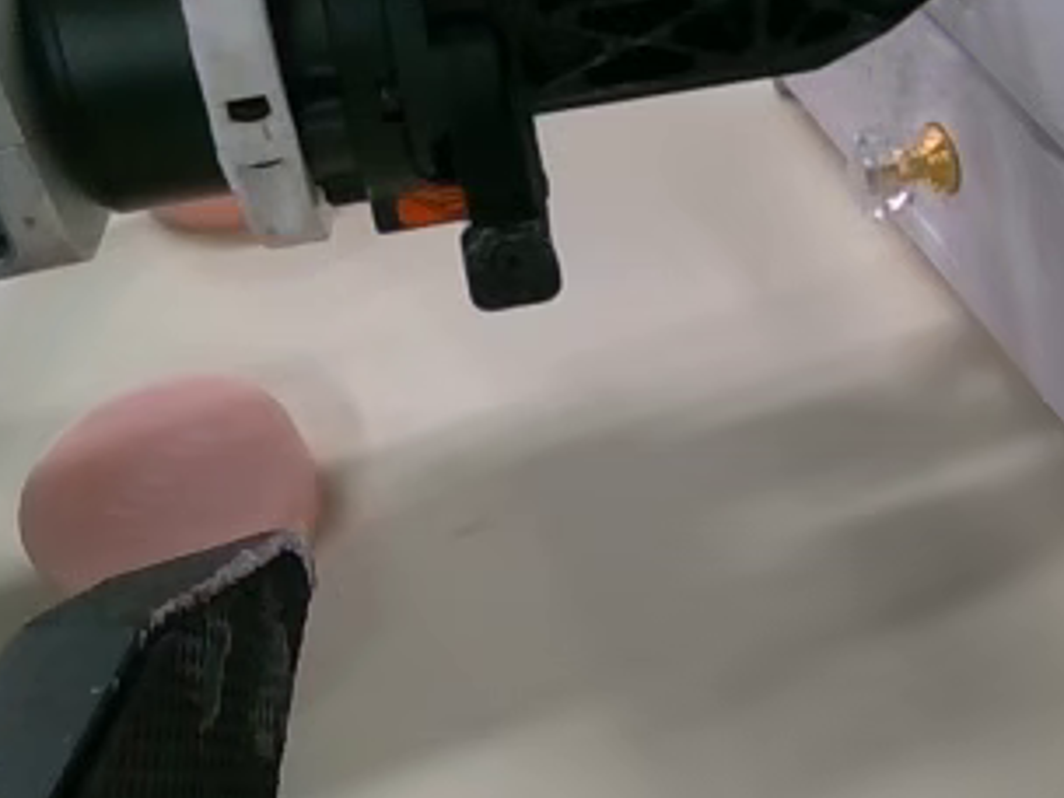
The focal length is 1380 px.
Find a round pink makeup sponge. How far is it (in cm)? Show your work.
Location: (180, 467)
Opposite edges: (18, 512), (304, 442)
Size in the image = sqrt((304 - 18)**2 + (512 - 442)**2) = 294 px
Physical size ~ 5.4 cm
Depth = focal length * physical size / size in the image = 1380 * 5.4 / 294 = 25.3 cm
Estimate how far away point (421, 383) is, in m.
0.286
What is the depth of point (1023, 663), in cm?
23.3
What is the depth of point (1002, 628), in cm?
23.8
